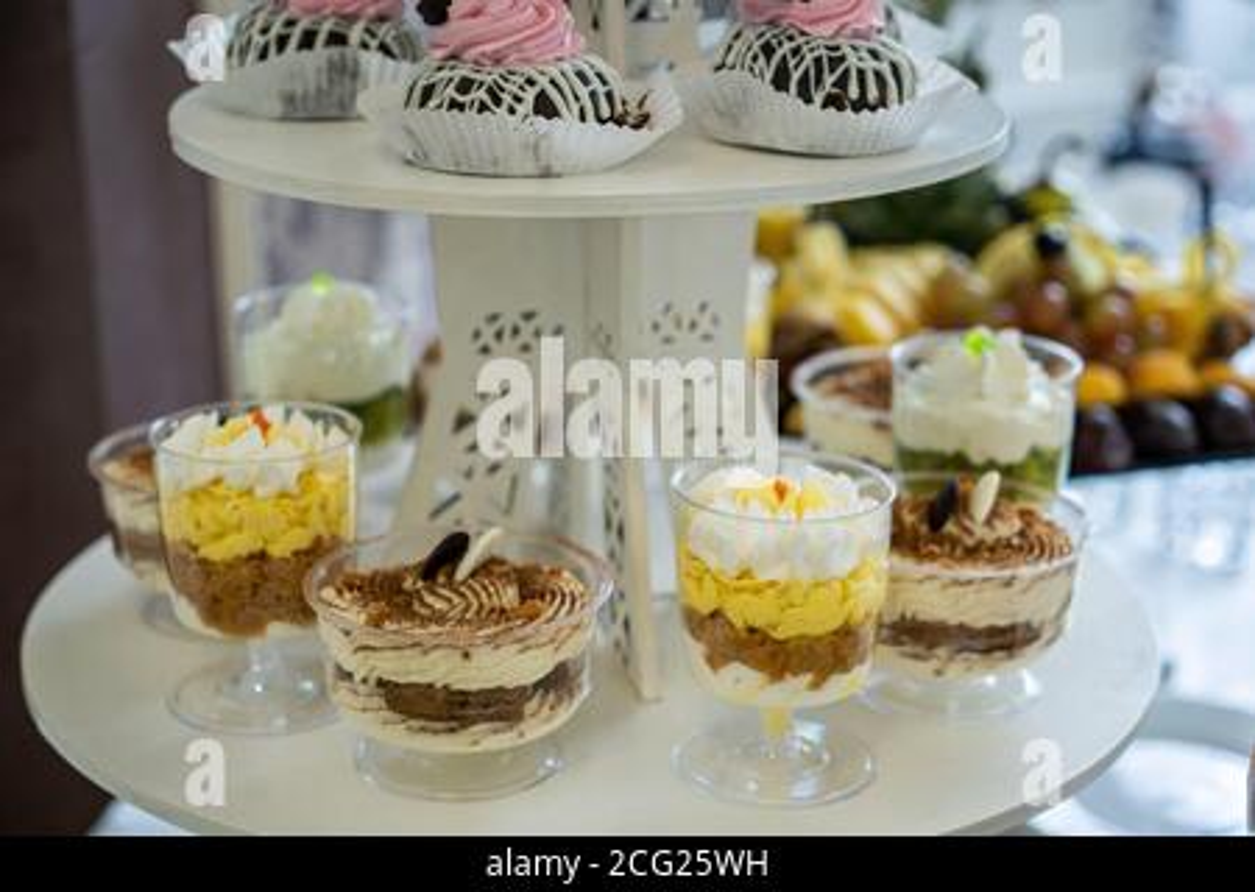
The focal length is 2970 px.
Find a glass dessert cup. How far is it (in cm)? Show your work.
Position in the image: (782, 631)
Opposite edges: (773, 804), (790, 452)
Apparent size = sqrt((790 - 773)^2 + (804 - 452)^2) = 352 px
Real size: about 10.1 cm
Distance = focal length * real size / apparent size = 2970 * 10.1 / 352 = 85.2 cm
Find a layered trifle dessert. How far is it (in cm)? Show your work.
Position in the image: (458, 639)
Opposite edges: (324, 642), (592, 634)
Apparent size = sqrt((592 - 324)^2 + (642 - 634)^2) = 268 px
Real size: about 7.6 cm
Distance = focal length * real size / apparent size = 2970 * 7.6 / 268 = 84.2 cm
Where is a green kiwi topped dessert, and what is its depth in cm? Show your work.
Position in the image: (985, 405)
Opposite edges: (893, 394), (1072, 416)
Apparent size = sqrt((1072 - 893)^2 + (416 - 394)^2) = 180 px
Real size: about 6.0 cm
Distance = focal length * real size / apparent size = 2970 * 6.0 / 180 = 99.0 cm
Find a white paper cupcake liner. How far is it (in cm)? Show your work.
Position in the image: (514, 137)
Opposite edges: (363, 115), (673, 129)
Apparent size = sqrt((673 - 363)^2 + (129 - 115)^2) = 310 px
Real size: about 8.6 cm
Distance = focal length * real size / apparent size = 2970 * 8.6 / 310 = 82.4 cm
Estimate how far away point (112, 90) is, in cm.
118.7
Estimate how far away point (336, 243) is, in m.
1.437
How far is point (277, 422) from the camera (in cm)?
91.6
